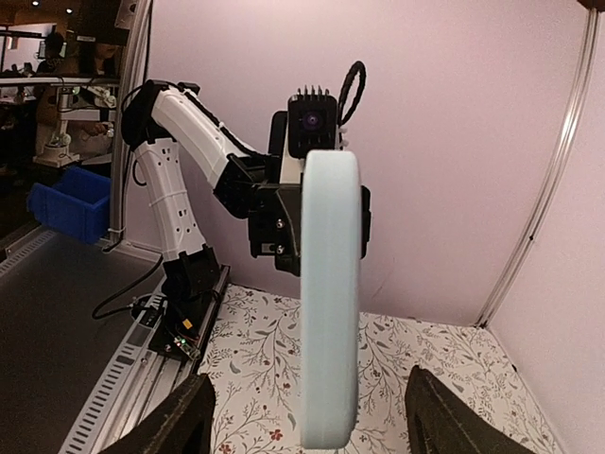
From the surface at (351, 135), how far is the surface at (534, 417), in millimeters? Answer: They're about 725 mm apart.
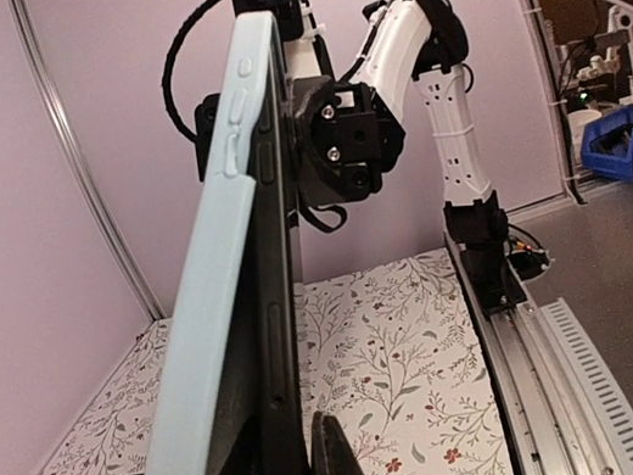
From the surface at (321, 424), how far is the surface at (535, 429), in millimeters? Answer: They're about 391 mm apart.
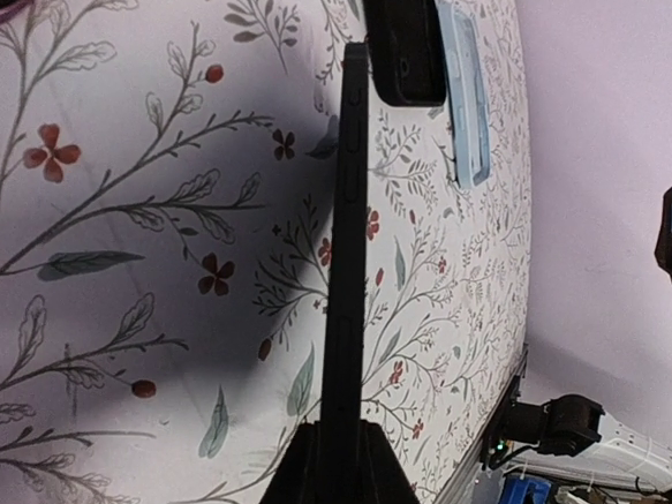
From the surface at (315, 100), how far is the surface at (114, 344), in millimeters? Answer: They're about 118 mm apart.
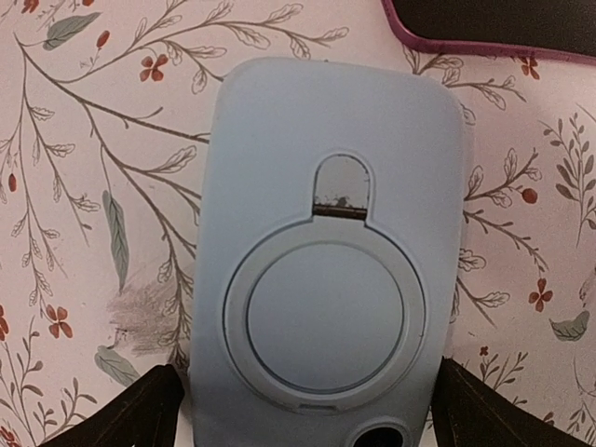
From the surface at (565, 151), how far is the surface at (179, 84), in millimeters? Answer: They're about 151 mm apart.
